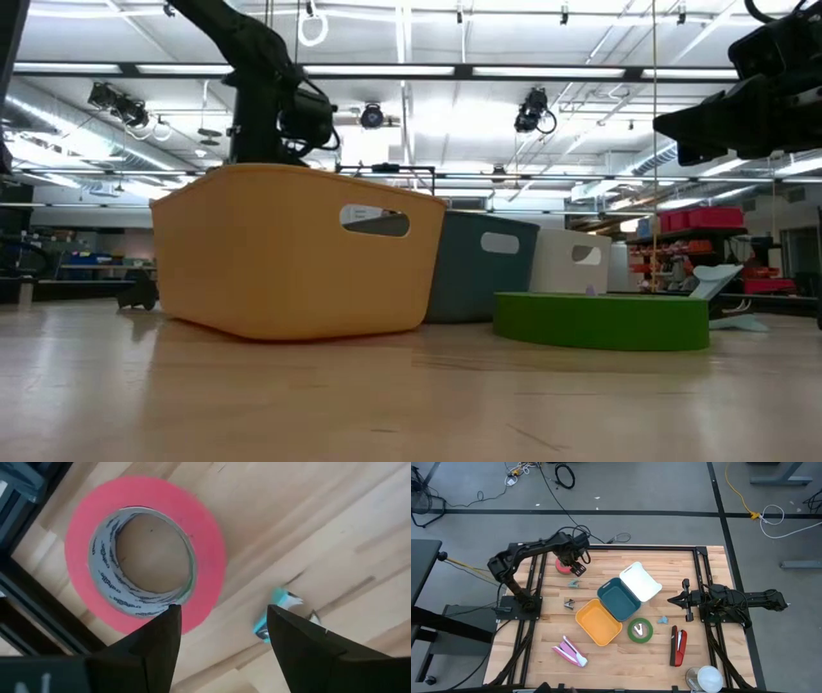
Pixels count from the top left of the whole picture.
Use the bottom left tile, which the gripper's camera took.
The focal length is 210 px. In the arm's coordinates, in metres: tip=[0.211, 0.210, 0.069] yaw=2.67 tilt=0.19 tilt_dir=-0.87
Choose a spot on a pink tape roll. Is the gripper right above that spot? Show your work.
Pink tape roll: at (144, 555)
Going straight down, the gripper lands at: (235, 575)
Offset right in the image ≈ -0.085 m
Offset up in the image ≈ 0.017 m
Image right, in the arm's axes = (cos(yaw), sin(yaw)) = (cos(2.67), sin(2.67)) = (-0.891, 0.454)
Image up, in the arm's axes = (-sin(yaw), cos(yaw)) = (-0.454, -0.891)
Move = offset right × image right + offset up × image up = -0.085 × (-0.891, 0.454) + 0.017 × (-0.454, -0.891) = (0.068, -0.054) m
Goal = tip + move = (0.211, 0.210) + (0.068, -0.054) = (0.279, 0.156) m
Length of the move = √(0.068² + (-0.054)²) = 0.087 m
Lined up (within 0.02 m)? 0.087 ≥ 0.02, so no
